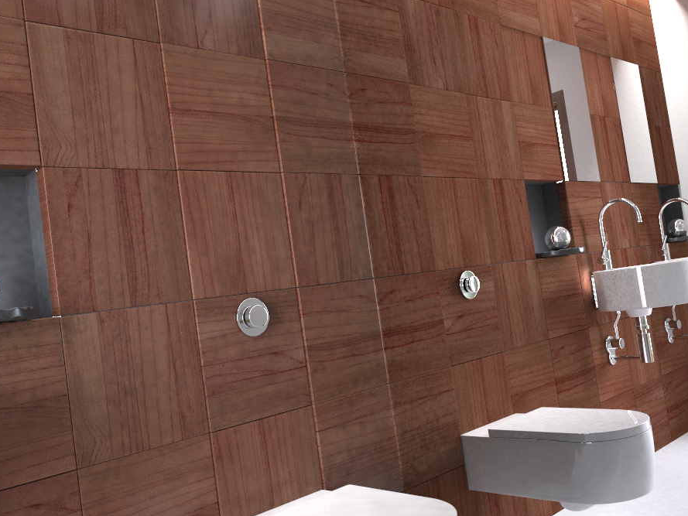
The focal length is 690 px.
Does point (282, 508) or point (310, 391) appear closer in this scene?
point (282, 508)

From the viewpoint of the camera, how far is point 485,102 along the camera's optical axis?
173cm

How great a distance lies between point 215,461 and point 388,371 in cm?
62

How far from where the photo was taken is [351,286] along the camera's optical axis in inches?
78.4

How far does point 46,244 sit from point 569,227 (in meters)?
1.16

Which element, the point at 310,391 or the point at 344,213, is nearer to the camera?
the point at 310,391

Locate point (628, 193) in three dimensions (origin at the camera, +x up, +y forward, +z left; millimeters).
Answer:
(141, 1480, -616)

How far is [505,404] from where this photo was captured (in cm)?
175

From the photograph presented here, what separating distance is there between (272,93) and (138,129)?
427mm

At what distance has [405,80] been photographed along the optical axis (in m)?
1.92

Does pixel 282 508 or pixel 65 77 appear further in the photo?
pixel 282 508

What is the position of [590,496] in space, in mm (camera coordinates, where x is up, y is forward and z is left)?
(-554, 1591, -572)

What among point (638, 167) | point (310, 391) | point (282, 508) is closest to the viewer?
point (638, 167)

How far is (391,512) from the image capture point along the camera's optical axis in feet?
4.86

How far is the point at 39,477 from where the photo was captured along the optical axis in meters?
1.37

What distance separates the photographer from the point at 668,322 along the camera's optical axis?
56.6 inches

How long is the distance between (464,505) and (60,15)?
5.18 ft

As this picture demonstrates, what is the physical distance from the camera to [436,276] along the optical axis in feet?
6.18

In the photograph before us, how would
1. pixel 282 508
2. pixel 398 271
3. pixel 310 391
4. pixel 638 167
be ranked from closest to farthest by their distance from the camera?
pixel 638 167 < pixel 282 508 < pixel 310 391 < pixel 398 271

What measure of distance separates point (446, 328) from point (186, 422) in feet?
2.38

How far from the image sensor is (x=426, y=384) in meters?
1.93

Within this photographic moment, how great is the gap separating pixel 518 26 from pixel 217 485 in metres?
1.31

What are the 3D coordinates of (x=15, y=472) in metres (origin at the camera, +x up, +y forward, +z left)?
(-0.42, 1.34, 0.64)
